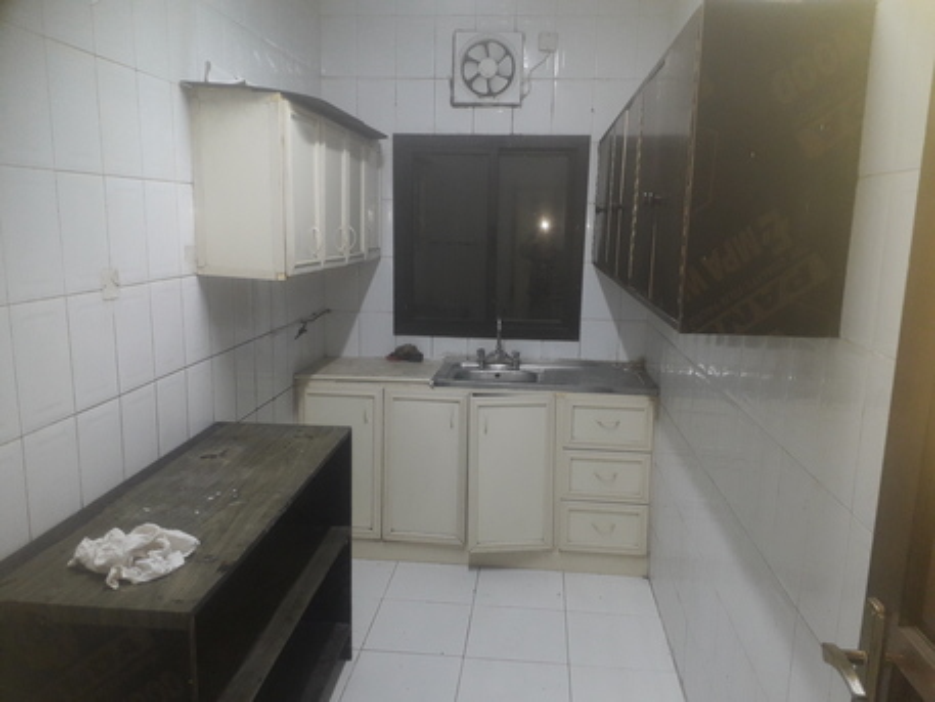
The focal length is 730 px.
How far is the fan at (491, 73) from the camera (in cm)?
365.9
